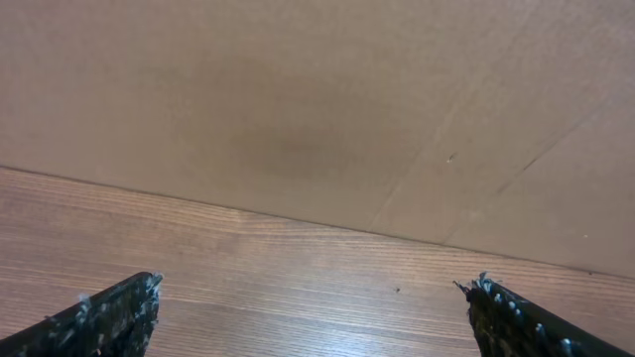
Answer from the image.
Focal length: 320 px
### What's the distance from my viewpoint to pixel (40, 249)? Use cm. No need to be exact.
approx. 49cm

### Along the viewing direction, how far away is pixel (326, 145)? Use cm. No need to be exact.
approx. 42cm

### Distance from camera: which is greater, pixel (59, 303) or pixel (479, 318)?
pixel (59, 303)

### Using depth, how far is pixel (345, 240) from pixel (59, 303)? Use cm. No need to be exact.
approx. 44cm

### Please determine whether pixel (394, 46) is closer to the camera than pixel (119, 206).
yes

